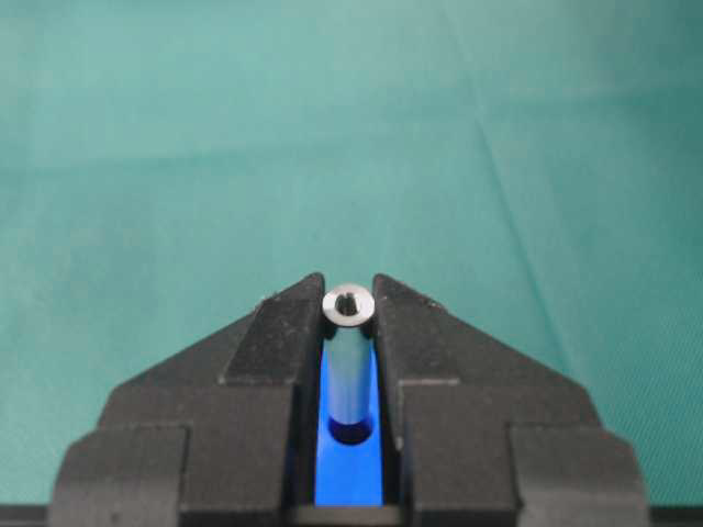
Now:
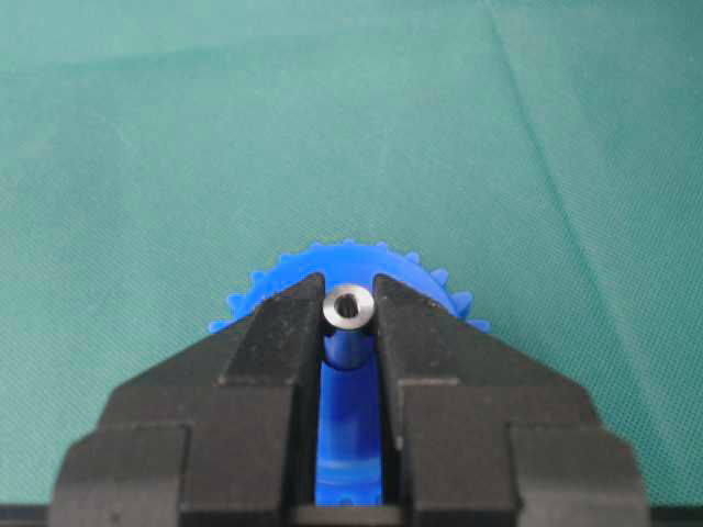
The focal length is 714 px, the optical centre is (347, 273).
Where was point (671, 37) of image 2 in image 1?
[638, 149]
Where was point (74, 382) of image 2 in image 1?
hidden
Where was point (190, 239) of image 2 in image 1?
[216, 321]
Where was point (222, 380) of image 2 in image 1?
on the gripper
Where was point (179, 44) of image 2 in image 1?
[209, 146]
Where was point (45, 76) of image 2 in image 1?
[91, 172]
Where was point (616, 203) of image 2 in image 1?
[587, 297]
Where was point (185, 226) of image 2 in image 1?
[212, 309]
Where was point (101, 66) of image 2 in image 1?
[140, 164]
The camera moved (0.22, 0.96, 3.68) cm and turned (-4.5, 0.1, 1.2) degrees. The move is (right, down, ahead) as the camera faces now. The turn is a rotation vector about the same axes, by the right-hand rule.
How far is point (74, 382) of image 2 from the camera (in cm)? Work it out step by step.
Same point in image 1: hidden, so can't triangulate
Estimated depth ≈ 21.9 cm
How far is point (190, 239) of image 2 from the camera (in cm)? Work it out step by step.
Same point in image 1: (216, 321)
Lens distortion: small
Corrected for the turn = (216, 321) rotated by (4.5, -0.1, -1.2) degrees = (215, 268)
Parallax in y = 268 − 239 = 29 px
Pixels from centre = 268 − 273 = -5 px
Depth = (focal length × move down − pixels from centre × move ahead) ÷ parallax = (714 × 0.96 − (-5) × 3.68) ÷ 29 = (685.44 − (-18.4)) ÷ 29 = 703.84 ÷ 29 = 24.3 cm
